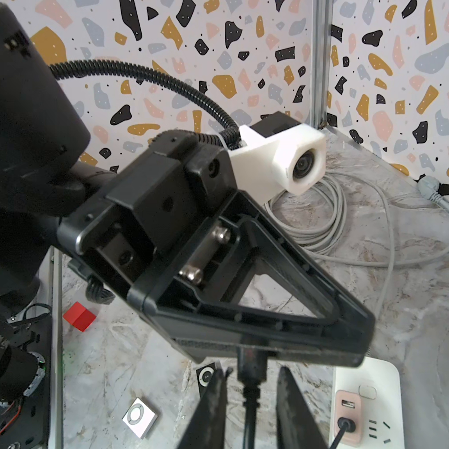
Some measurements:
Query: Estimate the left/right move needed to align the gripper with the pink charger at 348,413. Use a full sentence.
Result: Laterally, the pink charger at 348,413 lies away from the gripper tips by 9.5 cm to the right.
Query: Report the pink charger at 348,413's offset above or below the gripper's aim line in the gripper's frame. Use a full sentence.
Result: Measured in the wrist cam image, the pink charger at 348,413's vertical distance from the end effector's aim line is 17.7 cm down.
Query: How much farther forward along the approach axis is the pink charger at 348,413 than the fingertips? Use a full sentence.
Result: Measured along the approach axis, the fingertips are short of the pink charger at 348,413 by 9.6 cm.
